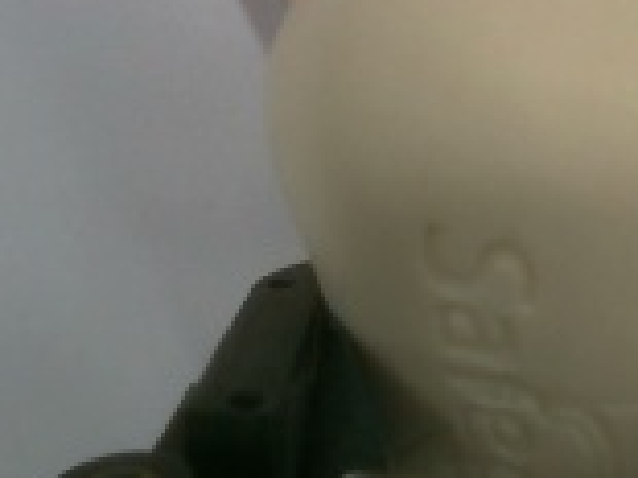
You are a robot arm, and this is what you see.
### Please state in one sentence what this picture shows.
The picture shows a close view of a smooth, rounded, cream-coloured object with raised or impressed lettering, beside a dark gripper finger and against a plain greyish background.

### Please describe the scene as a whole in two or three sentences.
A smooth, cream-coloured object with a curved edge and moulded lettering fills much of the right side of the view. A dark gripper part with small round recesses rises from the bottom and meets the edge of the object. The background is a plain, pale grey surface.

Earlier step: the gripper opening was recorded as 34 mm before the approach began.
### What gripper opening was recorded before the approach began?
The recorded gripper opening was 34 mm.

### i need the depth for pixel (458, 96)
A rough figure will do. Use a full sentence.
By my estimate, pixel (458, 96) is 71 mm from the camera.

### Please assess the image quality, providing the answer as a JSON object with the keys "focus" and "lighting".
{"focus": "blurry", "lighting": "soft and rather dim"}

